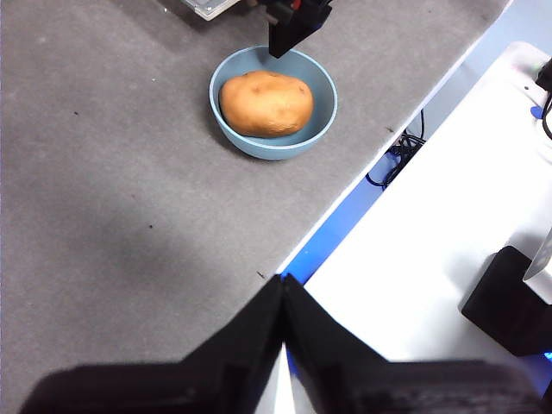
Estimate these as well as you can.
If you measured straight from the blue bowl at (322, 121) to the orange-brown potato at (265, 103) with a ruler, what would you get, in cm? Tell me briefly.
5.8 cm
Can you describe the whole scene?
A grey-brown, speckled surface fills the left side, with a blue bowl on it holding a lumpy orange-brown object that looks like a potato. To the right, across a gap with dark cables in it, is a white surface with a black boxy object on it. Dark gripper parts show blurrily at the bottom, and part of another dark device and a metallic object are visible at the top.
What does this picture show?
A robot's wrist camera looks down on a grey-brown surface where a blue bowl holds an orange-brown, potato-like object, with a white surface alongside.
How far does pixel (299, 397) lie from the point of view of this shot, in cm? Answer in a sentence.
I'd estimate 9.9 cm.
Which of these is closer to the viewer: pixel (158, 101) or pixel (213, 357)? Answer in a sentence.
Pixel (213, 357) sits closer.
What's the distance from my viewpoint to the orange-brown potato at (265, 103), in cm? Tell me briefly.
37.1 cm, roughly.
